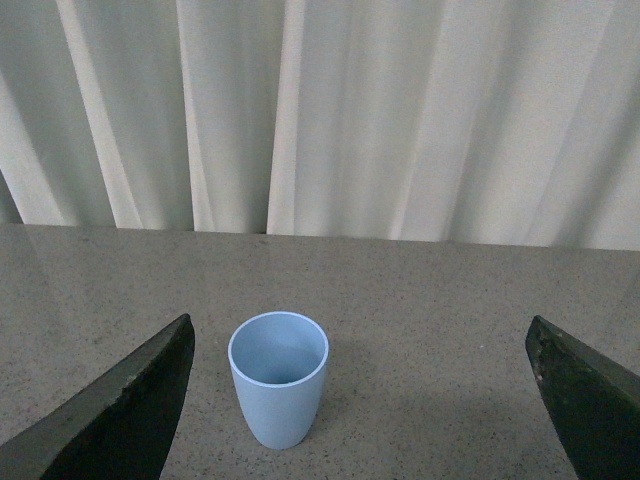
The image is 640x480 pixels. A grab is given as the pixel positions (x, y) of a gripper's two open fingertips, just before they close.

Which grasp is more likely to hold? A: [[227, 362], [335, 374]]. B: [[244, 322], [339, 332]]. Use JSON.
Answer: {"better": "A", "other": "slips"}

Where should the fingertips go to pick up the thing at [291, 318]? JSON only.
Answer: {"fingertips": [[223, 372], [334, 366]]}

